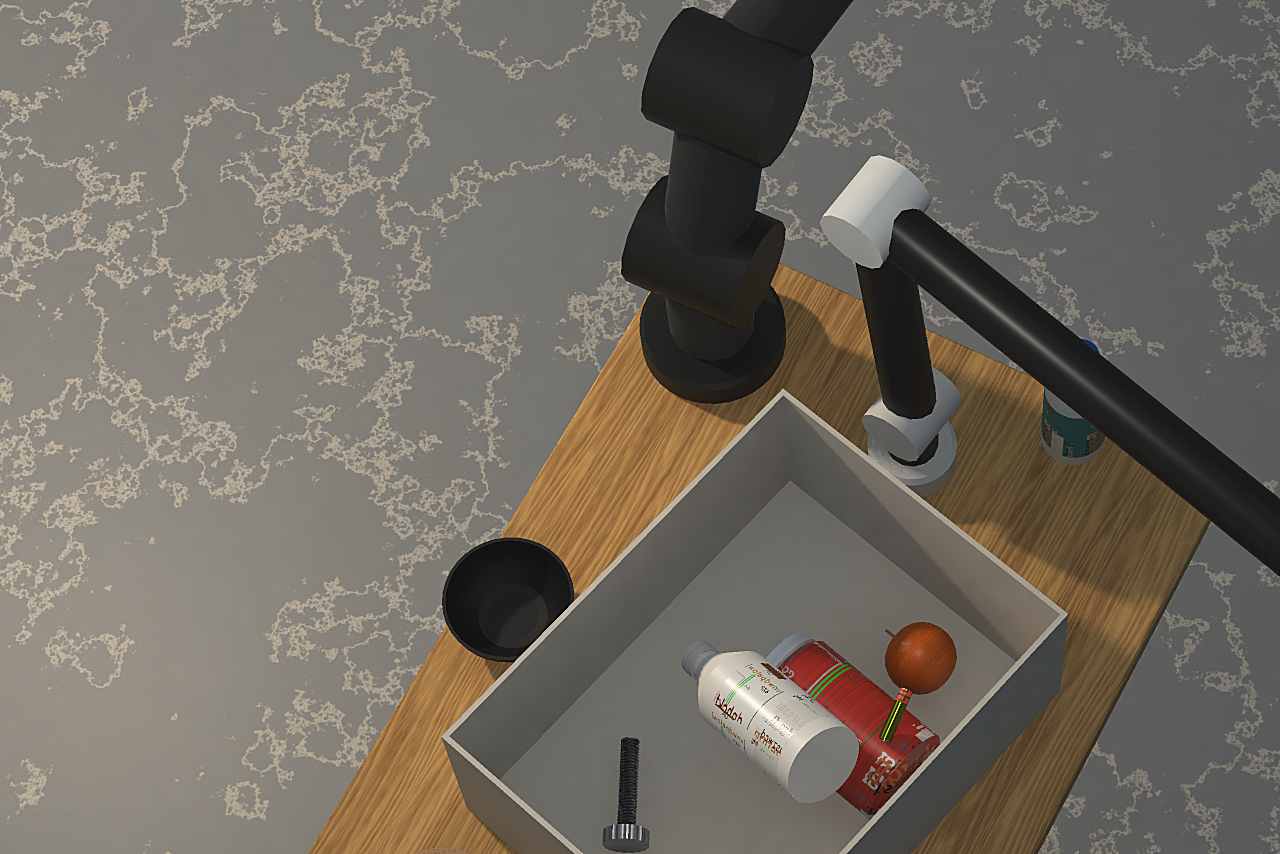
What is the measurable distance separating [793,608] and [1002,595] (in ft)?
0.687

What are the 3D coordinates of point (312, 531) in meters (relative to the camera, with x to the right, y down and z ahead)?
(-0.357, 0.114, 3.731)

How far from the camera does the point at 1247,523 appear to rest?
2.495 meters

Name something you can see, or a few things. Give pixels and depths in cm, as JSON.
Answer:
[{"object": "bolt", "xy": [626, 823], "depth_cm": 278.3}, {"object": "battery", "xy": [895, 715], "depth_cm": 272.4}]

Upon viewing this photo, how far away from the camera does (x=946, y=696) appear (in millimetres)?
2836

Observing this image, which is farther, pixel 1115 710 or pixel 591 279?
pixel 591 279

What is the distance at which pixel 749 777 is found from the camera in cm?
281.9

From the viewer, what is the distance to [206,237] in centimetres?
389.8

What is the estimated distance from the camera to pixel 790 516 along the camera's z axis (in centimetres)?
291.6

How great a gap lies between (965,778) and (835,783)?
138mm

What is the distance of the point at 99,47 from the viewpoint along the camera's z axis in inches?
158.18

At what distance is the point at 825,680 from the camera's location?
108.57 inches

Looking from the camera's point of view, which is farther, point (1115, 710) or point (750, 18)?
point (1115, 710)

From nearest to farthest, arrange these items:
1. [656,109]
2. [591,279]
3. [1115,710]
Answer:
[656,109], [1115,710], [591,279]

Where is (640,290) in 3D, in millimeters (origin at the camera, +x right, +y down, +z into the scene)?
(1, -153, 3828)

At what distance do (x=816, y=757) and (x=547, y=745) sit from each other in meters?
0.286

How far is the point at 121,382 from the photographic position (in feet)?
12.552

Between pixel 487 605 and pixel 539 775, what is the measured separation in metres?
0.159
